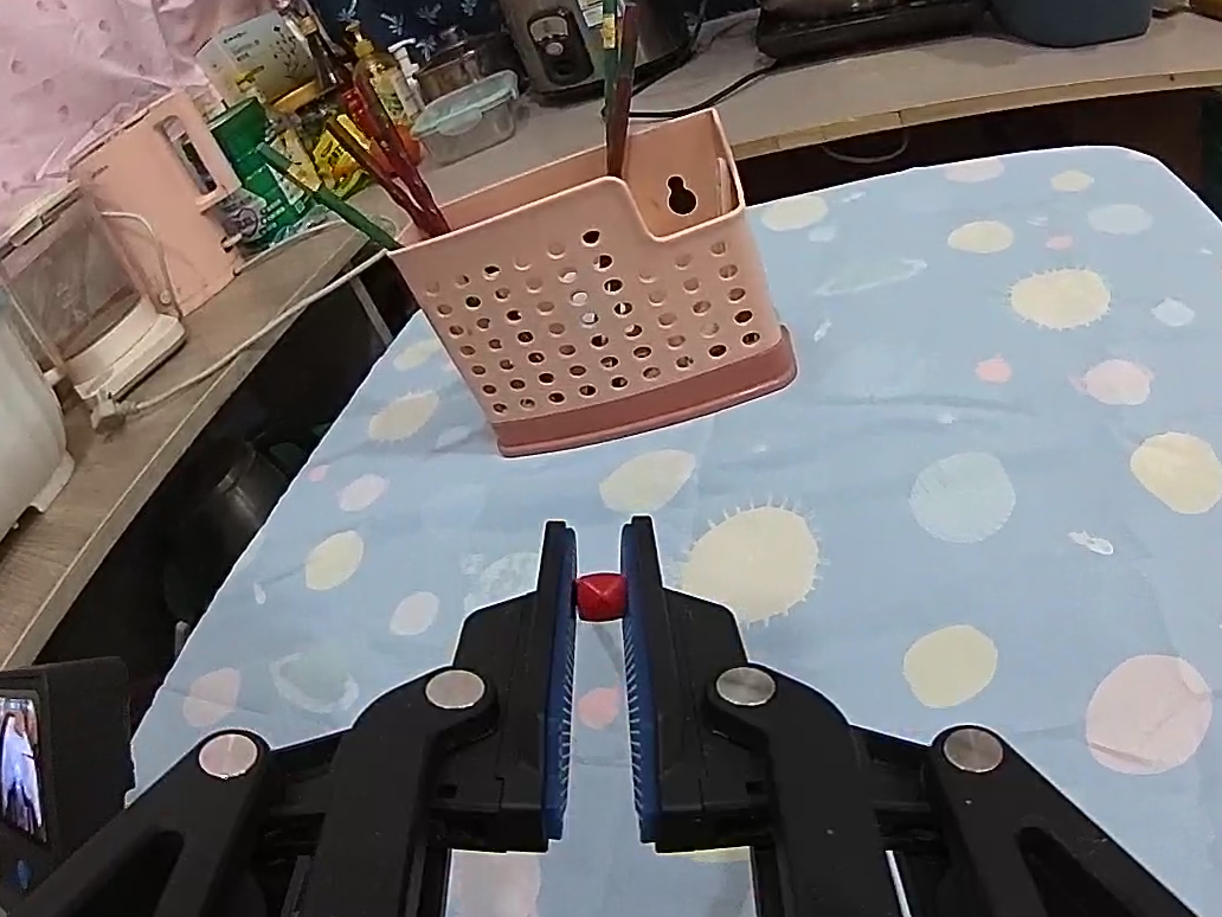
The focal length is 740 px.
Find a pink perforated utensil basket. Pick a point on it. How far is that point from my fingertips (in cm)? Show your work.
Where the fingertips would meet: at (607, 567), depth ≈ 12.9 cm
Pink perforated utensil basket: at (592, 303), depth ≈ 38.2 cm
Ahead = object depth - fingertip depth = 38.2 - 12.9 = 25.3 cm
Right of the fingertips ≈ -0.5 cm
Down from the fingertips ≈ -6.8 cm
Straight-line distance = √(ahead² + right² + down²) = √(25.3² + (-0.5)² + (-6.8)²) = 26.2 cm
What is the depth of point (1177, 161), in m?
0.60
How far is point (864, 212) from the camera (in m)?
0.53
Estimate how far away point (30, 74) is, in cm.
70.4
